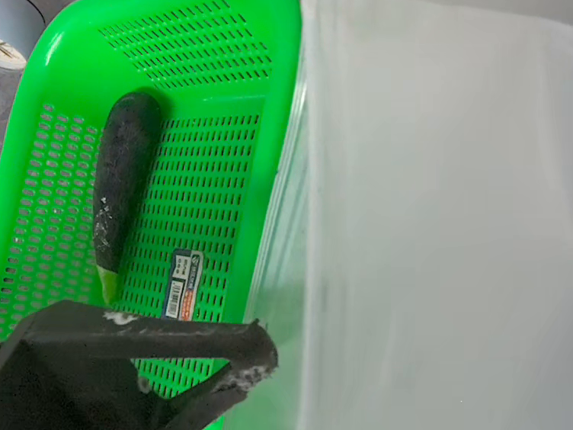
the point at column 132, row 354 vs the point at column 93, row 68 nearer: The point at column 132, row 354.
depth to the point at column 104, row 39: 38.4 centimeters.
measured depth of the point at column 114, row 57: 40.0 centimeters.
